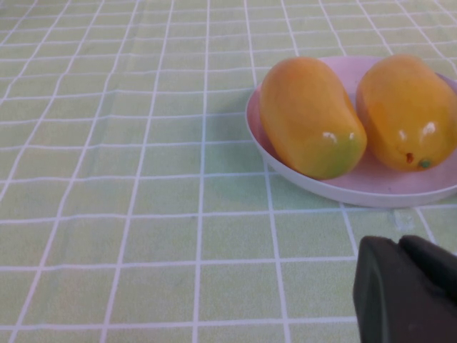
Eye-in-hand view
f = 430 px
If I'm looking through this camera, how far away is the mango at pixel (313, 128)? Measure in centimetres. Roughly 27.2 cm from the viewpoint.
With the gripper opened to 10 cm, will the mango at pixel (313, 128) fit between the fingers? Yep
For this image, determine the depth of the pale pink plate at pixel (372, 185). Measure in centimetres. It's roughly 30.2 cm from the lens.
